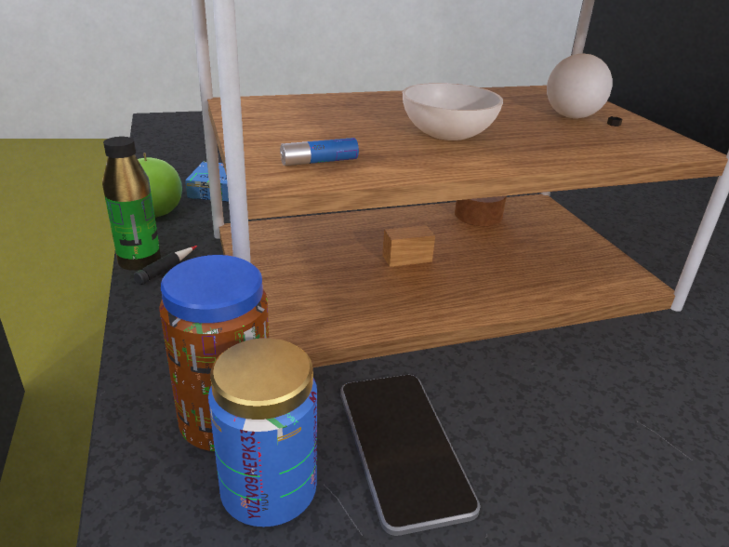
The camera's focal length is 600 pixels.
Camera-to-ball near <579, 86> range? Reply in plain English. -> That's 61.5 centimetres.
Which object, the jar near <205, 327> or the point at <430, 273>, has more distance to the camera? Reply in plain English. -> the point at <430, 273>
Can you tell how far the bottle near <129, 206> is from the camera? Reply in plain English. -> Roughly 63.5 centimetres from the viewpoint.
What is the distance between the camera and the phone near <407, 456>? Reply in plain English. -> 45.6 centimetres.
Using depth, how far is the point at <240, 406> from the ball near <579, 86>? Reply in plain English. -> 48.1 centimetres
